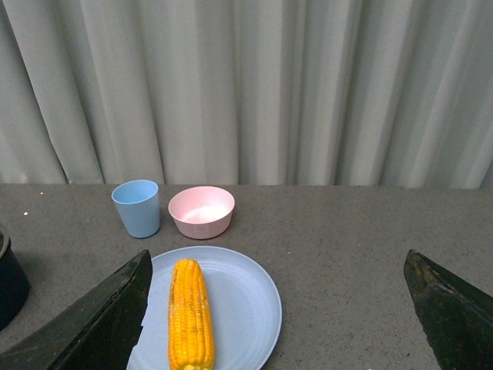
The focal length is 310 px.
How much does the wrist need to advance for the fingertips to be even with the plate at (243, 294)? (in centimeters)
about 21.9 centimeters
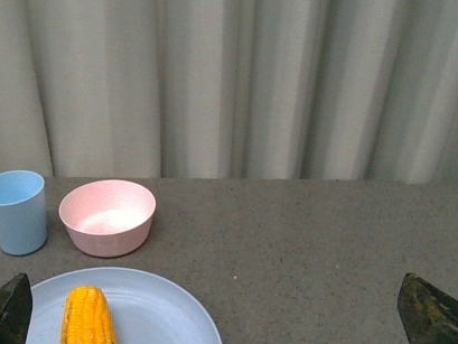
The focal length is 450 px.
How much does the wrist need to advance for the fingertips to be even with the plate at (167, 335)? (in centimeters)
about 22.2 centimeters
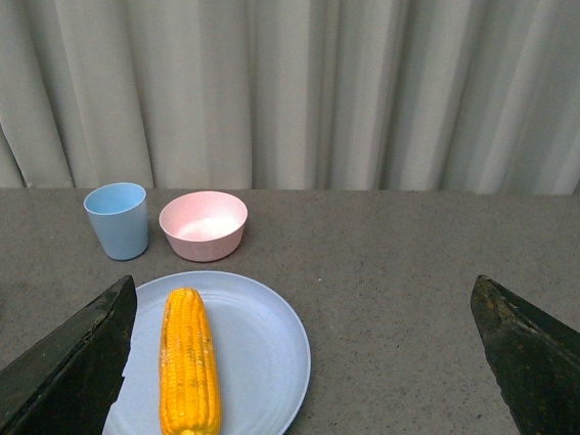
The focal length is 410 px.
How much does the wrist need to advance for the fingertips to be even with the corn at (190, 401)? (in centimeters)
about 11.7 centimeters
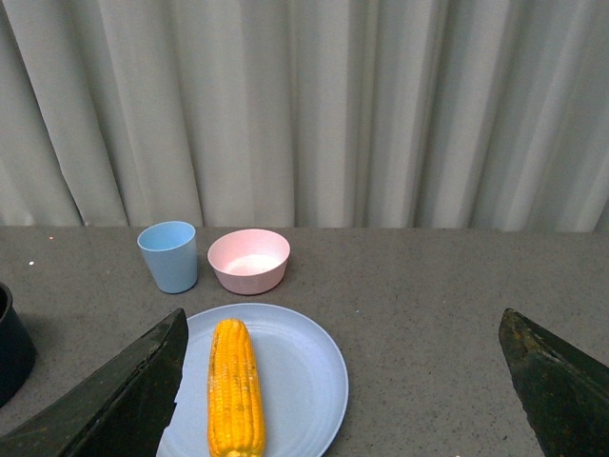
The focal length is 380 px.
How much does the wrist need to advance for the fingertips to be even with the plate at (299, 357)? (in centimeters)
about 22.8 centimeters
